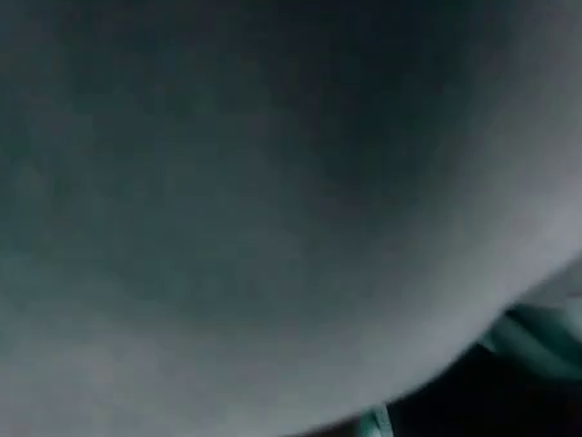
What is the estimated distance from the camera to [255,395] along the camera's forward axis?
0.094ft

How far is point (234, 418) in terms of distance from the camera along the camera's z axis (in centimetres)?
2.9

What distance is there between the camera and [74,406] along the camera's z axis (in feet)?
0.097

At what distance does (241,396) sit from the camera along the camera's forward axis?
0.028 metres

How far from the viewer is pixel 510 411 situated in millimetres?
38

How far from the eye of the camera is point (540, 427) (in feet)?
0.114

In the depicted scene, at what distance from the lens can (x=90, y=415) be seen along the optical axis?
0.030 m

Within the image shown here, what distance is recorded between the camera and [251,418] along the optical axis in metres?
0.029
